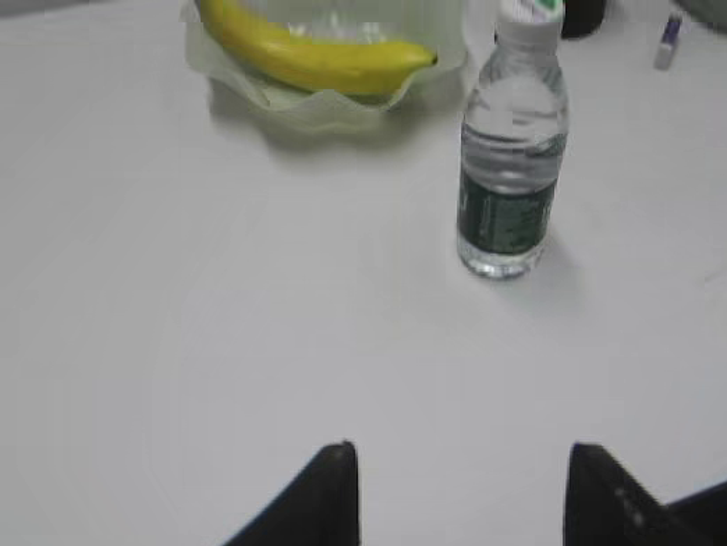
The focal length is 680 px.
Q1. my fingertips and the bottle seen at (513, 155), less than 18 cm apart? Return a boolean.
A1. false

